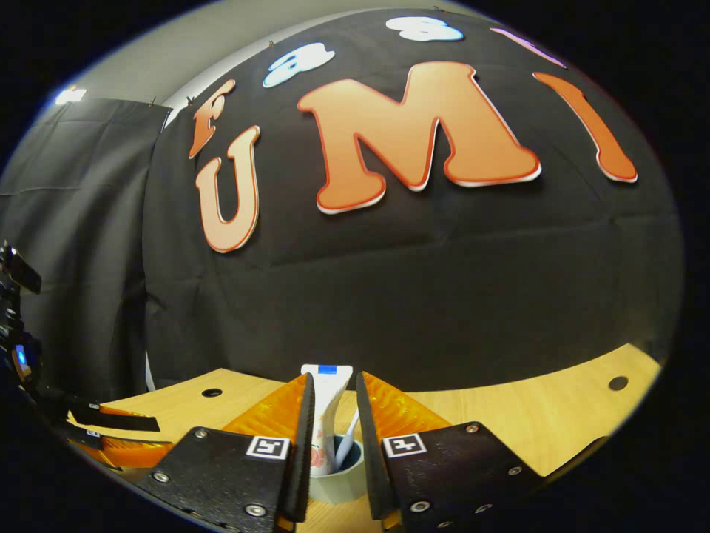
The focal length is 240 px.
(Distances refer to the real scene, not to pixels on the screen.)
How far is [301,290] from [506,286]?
319 mm

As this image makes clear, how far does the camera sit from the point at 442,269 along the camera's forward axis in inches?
11.78

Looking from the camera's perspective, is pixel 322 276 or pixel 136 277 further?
pixel 136 277

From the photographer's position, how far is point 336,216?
1.146 feet

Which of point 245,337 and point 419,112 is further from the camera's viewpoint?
point 245,337

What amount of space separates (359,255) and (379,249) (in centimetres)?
3.1

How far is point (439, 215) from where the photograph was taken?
291 mm

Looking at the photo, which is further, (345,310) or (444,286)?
(345,310)

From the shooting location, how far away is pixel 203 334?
1.792ft

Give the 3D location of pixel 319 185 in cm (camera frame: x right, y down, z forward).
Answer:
(-5.3, -14.7, 35.5)

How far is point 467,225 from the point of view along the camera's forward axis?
27.9cm

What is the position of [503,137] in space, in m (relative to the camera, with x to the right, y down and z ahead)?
(0.212, -0.202, 0.230)

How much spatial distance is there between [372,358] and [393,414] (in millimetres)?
283

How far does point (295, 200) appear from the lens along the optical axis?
0.377 m

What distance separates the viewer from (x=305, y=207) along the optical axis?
37.0 centimetres

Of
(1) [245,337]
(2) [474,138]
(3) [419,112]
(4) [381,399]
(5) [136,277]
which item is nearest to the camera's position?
(4) [381,399]

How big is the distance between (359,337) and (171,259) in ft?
2.082

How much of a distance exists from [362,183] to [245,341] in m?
0.449

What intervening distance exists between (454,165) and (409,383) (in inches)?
14.69

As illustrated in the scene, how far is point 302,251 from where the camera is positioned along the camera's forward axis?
382mm

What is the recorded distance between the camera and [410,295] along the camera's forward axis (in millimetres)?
320

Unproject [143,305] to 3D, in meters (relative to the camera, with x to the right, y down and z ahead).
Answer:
(-0.759, 0.155, 0.584)

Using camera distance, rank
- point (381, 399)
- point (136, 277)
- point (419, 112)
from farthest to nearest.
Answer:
point (136, 277) → point (419, 112) → point (381, 399)
